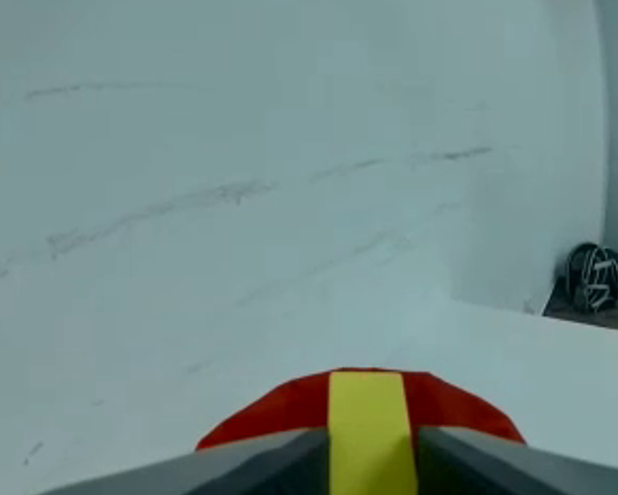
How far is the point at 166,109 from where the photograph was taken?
24.8 centimetres

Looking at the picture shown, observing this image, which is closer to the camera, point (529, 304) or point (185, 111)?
point (185, 111)

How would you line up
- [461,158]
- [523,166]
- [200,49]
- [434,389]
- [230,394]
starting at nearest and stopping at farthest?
[434,389] → [200,49] → [230,394] → [461,158] → [523,166]

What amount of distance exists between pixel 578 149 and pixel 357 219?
209.6 cm

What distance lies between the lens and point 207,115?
271mm

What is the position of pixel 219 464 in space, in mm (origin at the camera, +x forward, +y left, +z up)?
(75, 26, -57)

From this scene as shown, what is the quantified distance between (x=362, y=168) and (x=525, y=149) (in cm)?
85.8

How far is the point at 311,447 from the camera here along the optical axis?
8.7cm

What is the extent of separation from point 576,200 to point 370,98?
2.062 metres

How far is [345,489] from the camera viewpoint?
0.090 metres

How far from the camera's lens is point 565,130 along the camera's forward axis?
1.469 meters

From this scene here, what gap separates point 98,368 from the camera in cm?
22.2

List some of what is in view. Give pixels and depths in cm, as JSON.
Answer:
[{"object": "yellow block", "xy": [370, 453], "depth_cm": 9.5}]

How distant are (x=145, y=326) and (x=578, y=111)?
2397mm

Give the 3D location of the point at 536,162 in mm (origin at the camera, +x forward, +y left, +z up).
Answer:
(1018, -848, 346)

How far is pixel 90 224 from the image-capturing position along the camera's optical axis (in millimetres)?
219

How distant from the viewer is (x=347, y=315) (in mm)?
415

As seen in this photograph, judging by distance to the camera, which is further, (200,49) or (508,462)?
(200,49)
